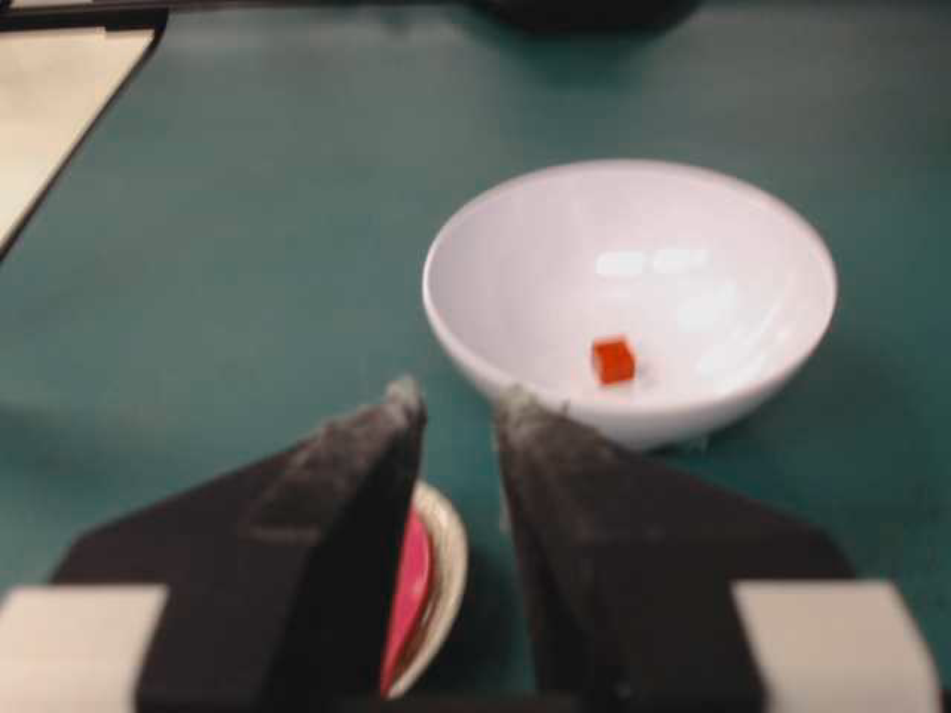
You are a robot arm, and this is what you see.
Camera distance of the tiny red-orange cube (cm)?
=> Approximately 40.0 centimetres.
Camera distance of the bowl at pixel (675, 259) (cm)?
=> Approximately 43.4 centimetres.
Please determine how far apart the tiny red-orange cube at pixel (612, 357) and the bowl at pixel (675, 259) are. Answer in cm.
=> Approximately 6.5 centimetres.
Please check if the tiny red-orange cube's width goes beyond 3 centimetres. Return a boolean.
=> False
